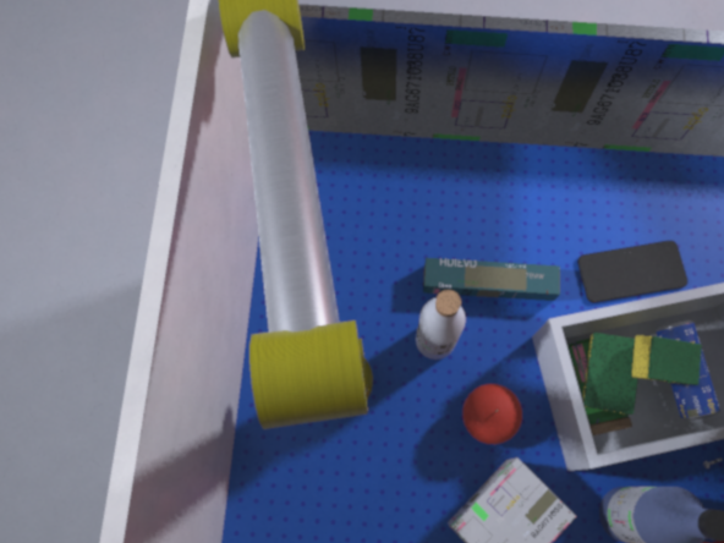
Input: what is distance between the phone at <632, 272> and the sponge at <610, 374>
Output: About 21.0 cm apart.
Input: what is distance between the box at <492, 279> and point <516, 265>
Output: About 4.3 cm apart.
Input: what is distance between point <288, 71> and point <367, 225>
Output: About 47.7 cm apart.
